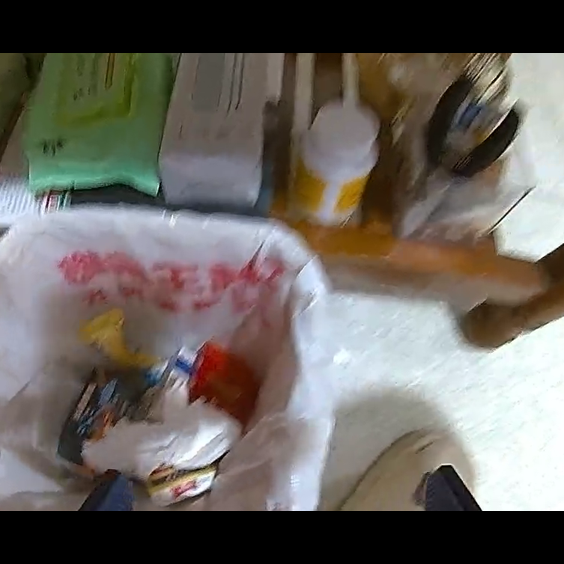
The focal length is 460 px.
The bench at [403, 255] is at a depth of 34.4 centimeters.
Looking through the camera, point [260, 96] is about 30.2 centimeters away.
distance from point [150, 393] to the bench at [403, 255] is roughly 25.2 centimeters
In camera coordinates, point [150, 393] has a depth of 40.1 centimeters.
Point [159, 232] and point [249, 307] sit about 9.5 centimeters from each other.
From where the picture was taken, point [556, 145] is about 65.2 centimeters away.
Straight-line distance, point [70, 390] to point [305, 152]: 28.3 centimeters.
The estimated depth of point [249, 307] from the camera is 34.5 centimeters.
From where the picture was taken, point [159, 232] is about 28.5 centimeters away.
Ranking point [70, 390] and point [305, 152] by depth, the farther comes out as point [70, 390].
